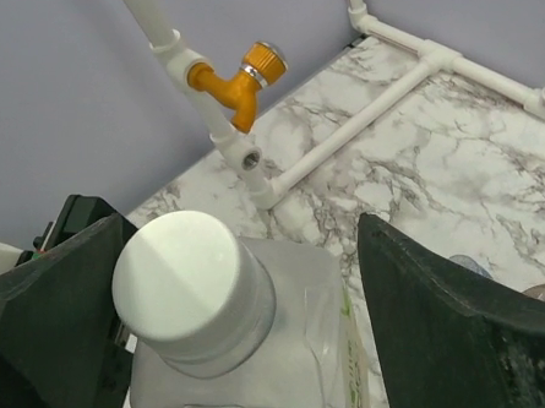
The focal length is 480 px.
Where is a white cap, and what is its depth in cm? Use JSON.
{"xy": [195, 295], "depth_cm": 12.3}
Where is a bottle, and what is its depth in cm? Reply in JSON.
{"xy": [241, 369], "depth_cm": 14.1}
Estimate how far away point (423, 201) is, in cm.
64.6
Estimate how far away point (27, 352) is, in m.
0.088
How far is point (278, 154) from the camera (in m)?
0.783
